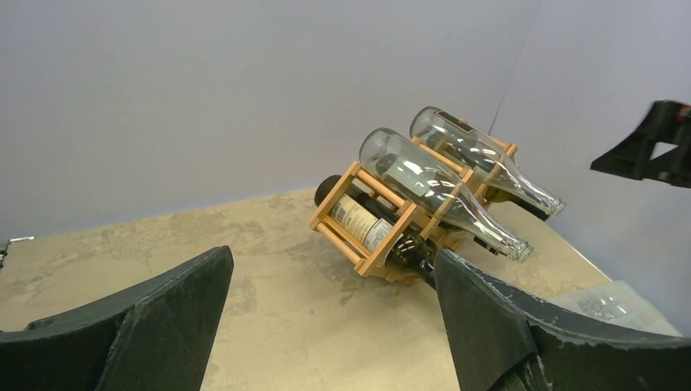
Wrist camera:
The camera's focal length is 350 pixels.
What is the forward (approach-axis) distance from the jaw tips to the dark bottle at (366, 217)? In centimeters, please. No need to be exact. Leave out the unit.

26

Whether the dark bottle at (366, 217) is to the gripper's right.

Yep

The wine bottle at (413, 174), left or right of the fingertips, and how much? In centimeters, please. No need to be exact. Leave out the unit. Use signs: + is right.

10

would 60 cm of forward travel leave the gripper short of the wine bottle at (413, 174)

Nope

